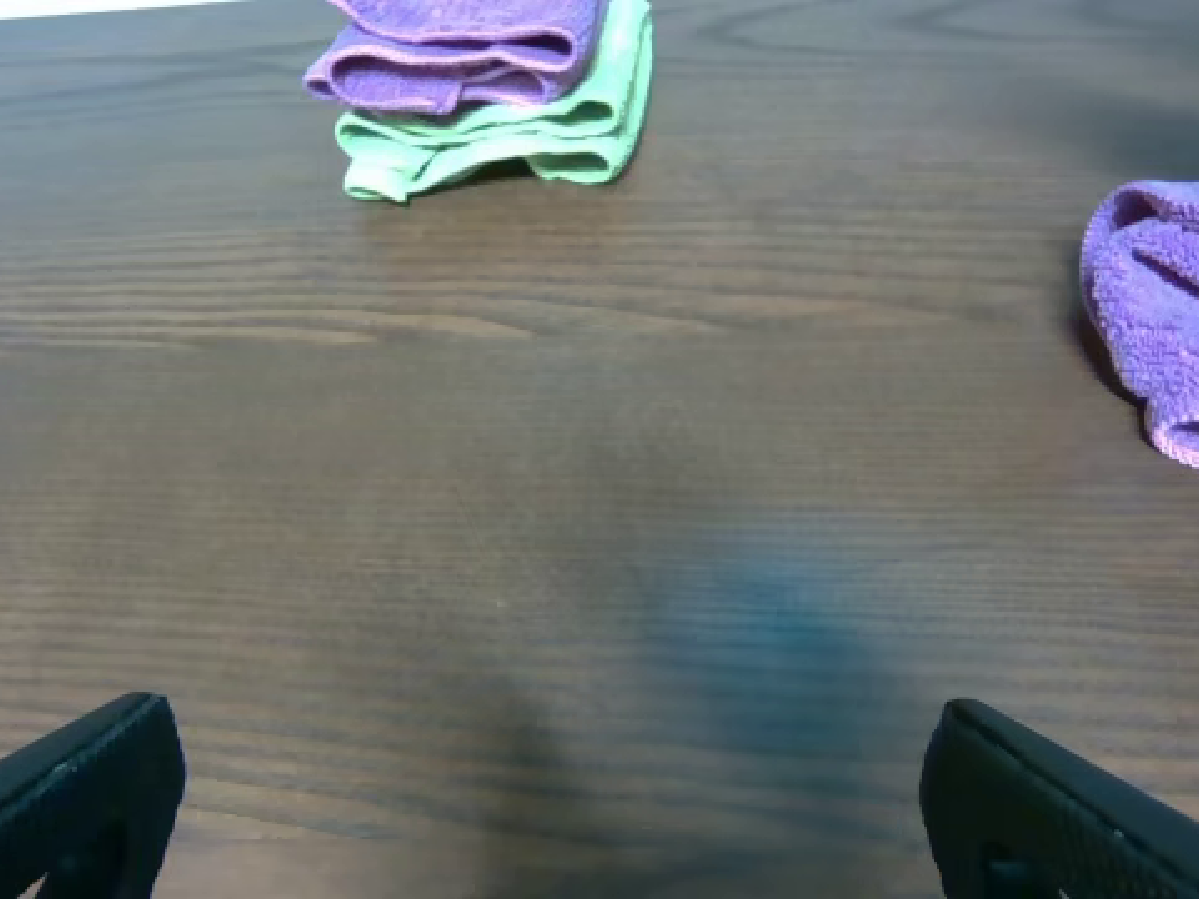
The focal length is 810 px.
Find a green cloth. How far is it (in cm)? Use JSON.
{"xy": [573, 136], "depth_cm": 36.0}
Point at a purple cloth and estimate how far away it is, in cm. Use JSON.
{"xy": [428, 53], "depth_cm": 34.6}
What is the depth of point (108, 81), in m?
0.49
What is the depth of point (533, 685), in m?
0.22
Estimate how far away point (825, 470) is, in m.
0.26
